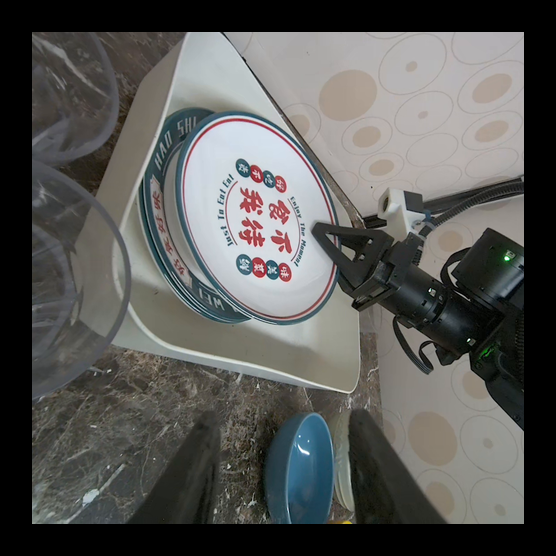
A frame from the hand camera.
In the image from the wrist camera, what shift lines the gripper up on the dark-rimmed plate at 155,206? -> left: 94 millimetres; up: 17 millimetres
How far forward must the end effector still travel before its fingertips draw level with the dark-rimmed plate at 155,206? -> 161 millimetres
